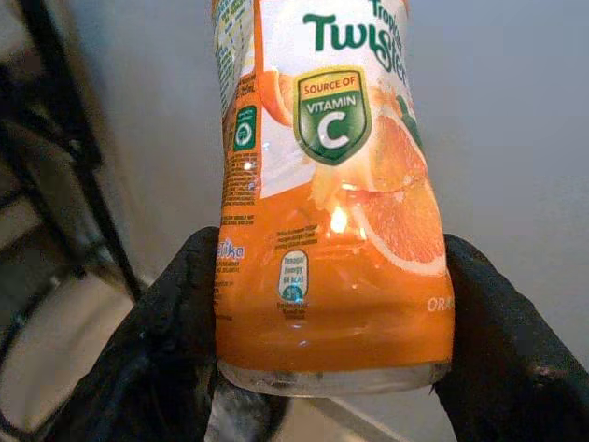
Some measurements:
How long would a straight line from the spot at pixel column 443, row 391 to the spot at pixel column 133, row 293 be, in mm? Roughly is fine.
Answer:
796 mm
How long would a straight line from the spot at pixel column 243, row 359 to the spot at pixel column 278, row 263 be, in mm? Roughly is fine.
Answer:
19 mm
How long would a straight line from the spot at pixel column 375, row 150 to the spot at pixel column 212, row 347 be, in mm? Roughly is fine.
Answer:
50 mm
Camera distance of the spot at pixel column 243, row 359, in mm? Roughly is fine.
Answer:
71 mm
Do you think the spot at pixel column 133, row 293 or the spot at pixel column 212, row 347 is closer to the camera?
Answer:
the spot at pixel column 212, row 347
